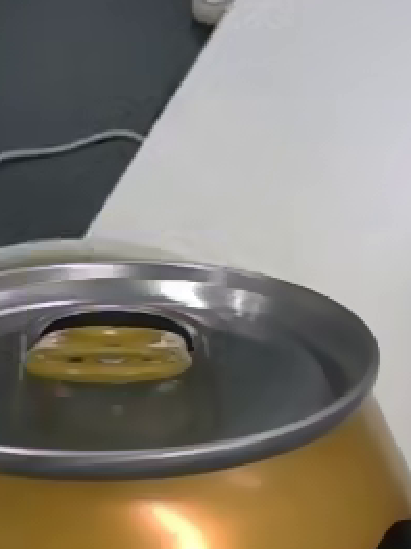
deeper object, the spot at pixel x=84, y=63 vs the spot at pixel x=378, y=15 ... spot at pixel x=84, y=63
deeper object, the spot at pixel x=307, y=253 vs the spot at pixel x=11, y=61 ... spot at pixel x=11, y=61
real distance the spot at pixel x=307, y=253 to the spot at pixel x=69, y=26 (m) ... 1.1
